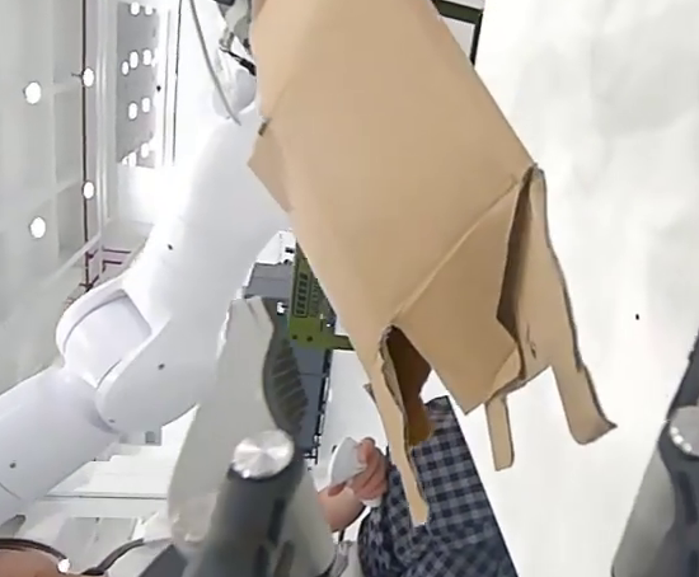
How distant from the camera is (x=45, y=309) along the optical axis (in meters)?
6.592

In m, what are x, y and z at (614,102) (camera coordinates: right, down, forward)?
(0.151, -0.111, 0.332)

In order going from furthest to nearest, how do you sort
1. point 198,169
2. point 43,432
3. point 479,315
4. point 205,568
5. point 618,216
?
point 43,432, point 198,169, point 618,216, point 479,315, point 205,568

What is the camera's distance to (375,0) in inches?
6.17

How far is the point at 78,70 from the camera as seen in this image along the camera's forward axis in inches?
268.51

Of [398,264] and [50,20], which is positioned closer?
[398,264]

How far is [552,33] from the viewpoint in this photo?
432 millimetres

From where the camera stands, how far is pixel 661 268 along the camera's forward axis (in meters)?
0.276

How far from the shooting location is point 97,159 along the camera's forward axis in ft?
22.949

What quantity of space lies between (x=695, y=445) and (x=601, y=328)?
0.281m

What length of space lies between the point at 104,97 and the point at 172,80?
28.25 inches

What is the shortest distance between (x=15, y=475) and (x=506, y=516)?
0.399 meters

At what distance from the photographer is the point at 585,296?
14.17 inches

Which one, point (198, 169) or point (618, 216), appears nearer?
point (618, 216)

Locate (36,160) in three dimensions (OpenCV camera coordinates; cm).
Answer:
(-289.6, -120.1, 643.2)

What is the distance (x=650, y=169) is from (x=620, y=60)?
0.079m

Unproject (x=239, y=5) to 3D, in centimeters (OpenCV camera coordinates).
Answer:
(-4.9, -12.8, 29.0)

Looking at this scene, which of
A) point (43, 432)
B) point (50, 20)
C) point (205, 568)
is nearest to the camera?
point (205, 568)

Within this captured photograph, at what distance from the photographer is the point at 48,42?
6.372m

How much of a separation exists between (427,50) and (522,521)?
1.325 ft

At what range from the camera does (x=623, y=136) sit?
0.321 meters

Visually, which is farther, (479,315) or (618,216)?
(618,216)

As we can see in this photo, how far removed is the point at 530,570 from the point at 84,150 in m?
7.370
